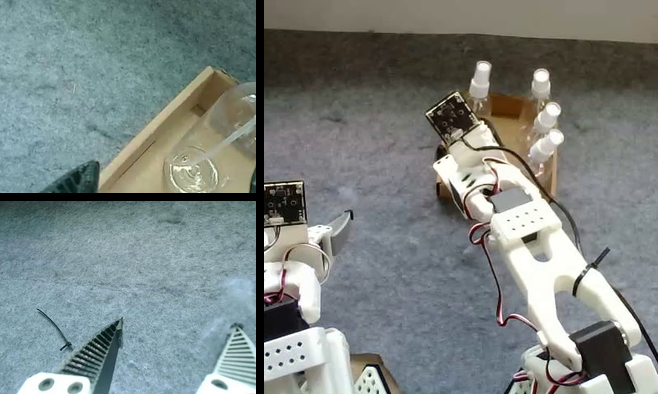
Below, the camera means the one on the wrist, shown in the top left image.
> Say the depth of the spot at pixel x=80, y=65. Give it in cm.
The depth is 26.0 cm.
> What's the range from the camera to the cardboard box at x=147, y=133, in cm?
Depth: 19.7 cm.
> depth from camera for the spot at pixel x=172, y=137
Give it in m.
Roughly 0.244 m.
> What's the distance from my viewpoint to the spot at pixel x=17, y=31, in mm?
Close to 262 mm.
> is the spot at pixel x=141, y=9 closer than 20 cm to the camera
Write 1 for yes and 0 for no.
0
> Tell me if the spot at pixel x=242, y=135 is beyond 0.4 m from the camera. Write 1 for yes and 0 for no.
0
